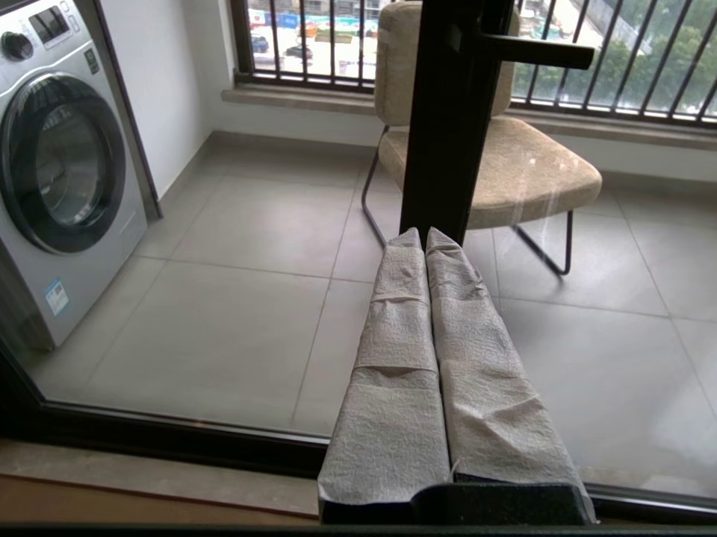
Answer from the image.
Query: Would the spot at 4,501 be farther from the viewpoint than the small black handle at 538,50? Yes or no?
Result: Yes
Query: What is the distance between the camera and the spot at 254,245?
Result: Roughly 1.76 m from the viewpoint.
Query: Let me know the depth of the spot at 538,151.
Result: The depth is 1.51 m.
